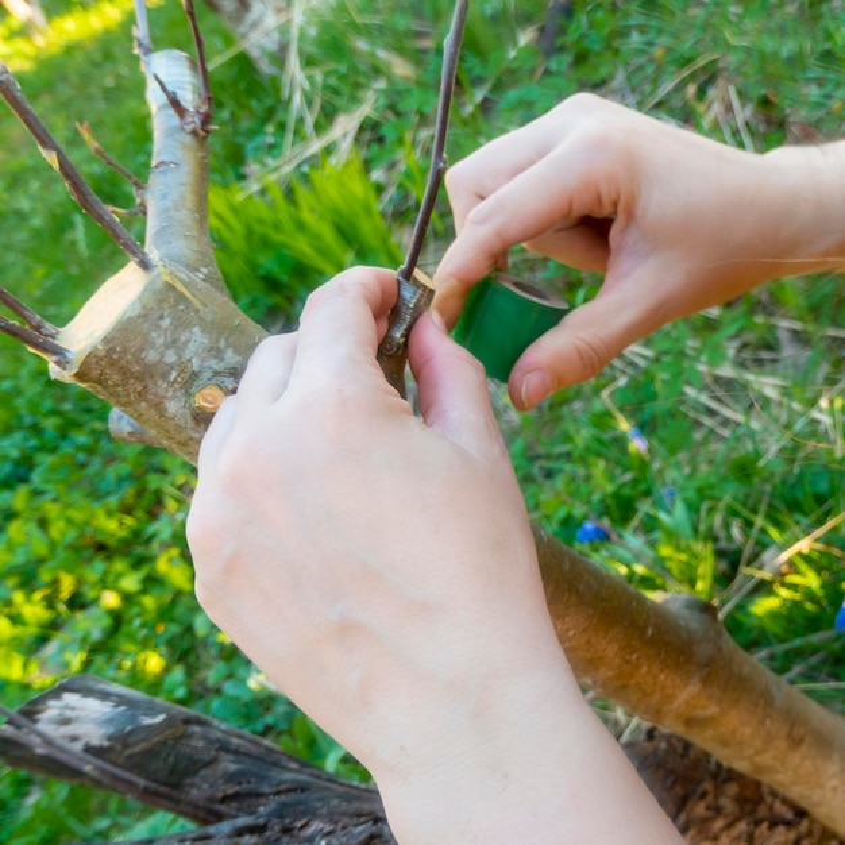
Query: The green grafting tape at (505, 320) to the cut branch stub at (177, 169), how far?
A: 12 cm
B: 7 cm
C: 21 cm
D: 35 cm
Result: A
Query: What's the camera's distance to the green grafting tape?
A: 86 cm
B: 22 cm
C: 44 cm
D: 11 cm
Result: C
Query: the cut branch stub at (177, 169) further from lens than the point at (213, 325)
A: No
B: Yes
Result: B
